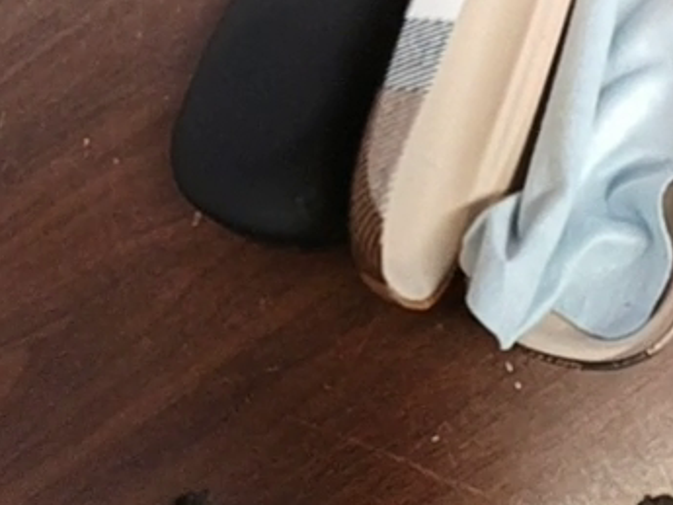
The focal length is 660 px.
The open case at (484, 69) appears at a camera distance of 144 mm.
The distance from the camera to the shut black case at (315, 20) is 166 mm.
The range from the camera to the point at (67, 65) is 215 mm.
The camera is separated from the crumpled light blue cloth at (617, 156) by 163 mm.
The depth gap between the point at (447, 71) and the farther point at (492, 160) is 43 mm.
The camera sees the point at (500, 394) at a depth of 176 mm.
